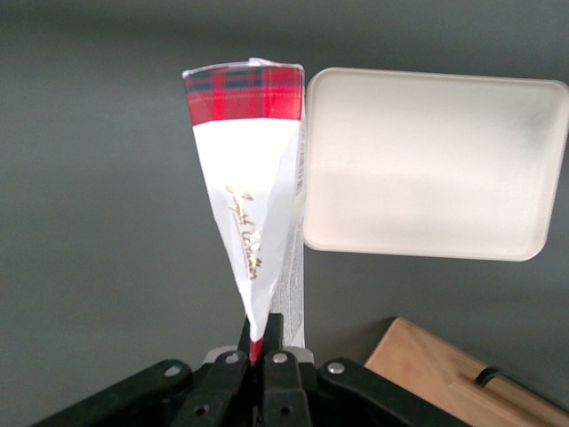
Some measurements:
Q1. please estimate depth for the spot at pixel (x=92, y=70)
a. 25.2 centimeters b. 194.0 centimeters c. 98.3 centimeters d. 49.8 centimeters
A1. d.

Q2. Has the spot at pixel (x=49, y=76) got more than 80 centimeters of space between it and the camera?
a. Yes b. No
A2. b.

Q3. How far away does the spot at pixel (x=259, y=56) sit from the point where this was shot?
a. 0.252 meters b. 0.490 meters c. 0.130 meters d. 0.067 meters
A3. b.

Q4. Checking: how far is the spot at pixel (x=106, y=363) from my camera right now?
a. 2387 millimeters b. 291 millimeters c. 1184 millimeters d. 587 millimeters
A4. d.

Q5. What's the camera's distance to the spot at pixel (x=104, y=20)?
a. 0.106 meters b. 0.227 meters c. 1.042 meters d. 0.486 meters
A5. d.

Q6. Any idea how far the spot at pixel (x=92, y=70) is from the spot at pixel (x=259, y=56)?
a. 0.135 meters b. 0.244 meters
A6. b.

